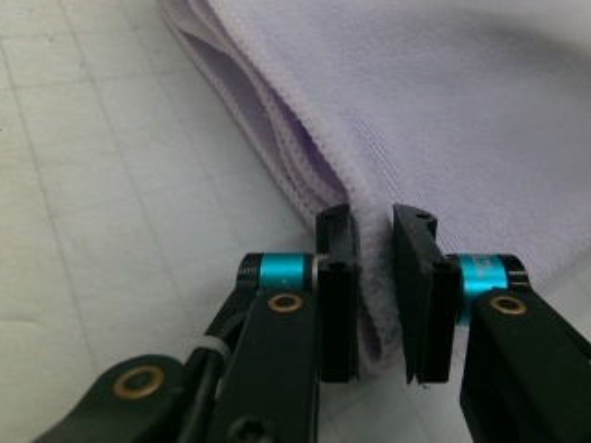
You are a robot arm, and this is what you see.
pixel (506, 54) distance from viewpoint	181 mm
nearer of pixel (135, 87) and pixel (577, 165)	Pixel (135, 87)
foreground pick, pixel (521, 202) vs pixel (165, 205)	Pixel (165, 205)
pixel (157, 181) observed depth	117 mm
straight-line distance pixel (148, 336) to pixel (157, 181)	44 mm
point-to-point distance pixel (506, 54)–pixel (135, 87)	163 mm
pixel (148, 336) distance to camera	94 mm
